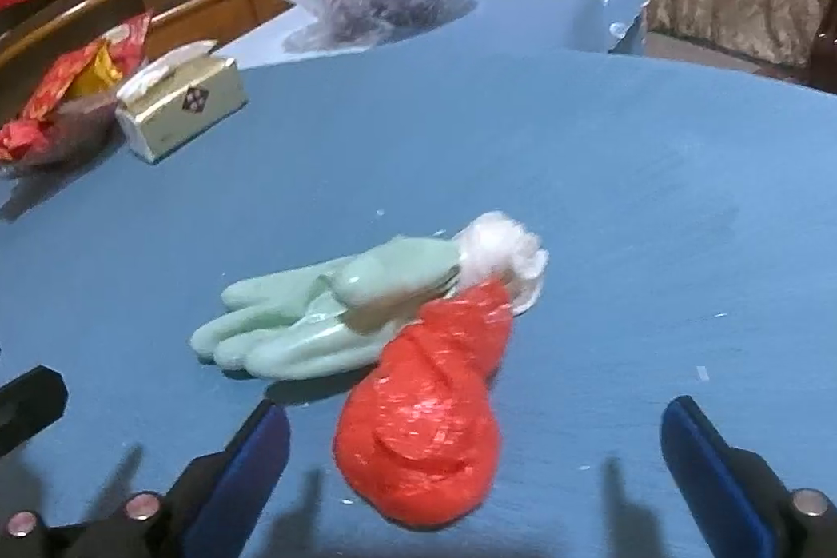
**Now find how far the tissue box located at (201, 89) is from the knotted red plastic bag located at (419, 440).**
approx 0.410 metres

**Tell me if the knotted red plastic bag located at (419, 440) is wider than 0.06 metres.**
nope

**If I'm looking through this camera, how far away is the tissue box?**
The tissue box sits about 0.385 metres away.

